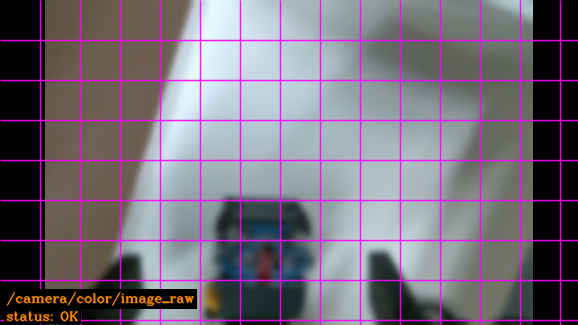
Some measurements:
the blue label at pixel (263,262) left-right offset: Right: 4 mm.
